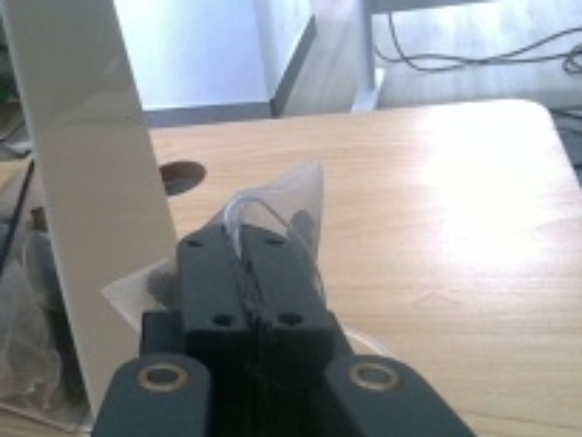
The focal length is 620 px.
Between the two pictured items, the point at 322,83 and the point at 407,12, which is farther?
the point at 407,12

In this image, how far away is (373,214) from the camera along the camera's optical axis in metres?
0.378

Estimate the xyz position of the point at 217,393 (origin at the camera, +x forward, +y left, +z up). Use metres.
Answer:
(0.081, 0.010, -0.023)

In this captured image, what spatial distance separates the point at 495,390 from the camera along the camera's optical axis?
0.873 ft

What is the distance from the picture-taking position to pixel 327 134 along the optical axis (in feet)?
1.529

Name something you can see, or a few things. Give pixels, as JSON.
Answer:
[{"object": "pyramid tea bag", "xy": [299, 205]}]

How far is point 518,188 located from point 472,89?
65.13 inches

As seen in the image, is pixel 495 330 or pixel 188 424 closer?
pixel 188 424

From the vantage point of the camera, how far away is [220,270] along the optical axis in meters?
0.095

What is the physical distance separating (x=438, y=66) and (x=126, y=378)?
84.53 inches

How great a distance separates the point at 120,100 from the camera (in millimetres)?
284

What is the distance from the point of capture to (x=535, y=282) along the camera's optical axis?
31.6cm

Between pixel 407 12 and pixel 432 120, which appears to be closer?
pixel 432 120

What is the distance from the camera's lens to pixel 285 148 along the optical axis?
459mm

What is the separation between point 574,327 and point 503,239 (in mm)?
66

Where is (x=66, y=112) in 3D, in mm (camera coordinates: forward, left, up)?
(237, 89, 43)

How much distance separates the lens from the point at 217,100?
77.24 inches
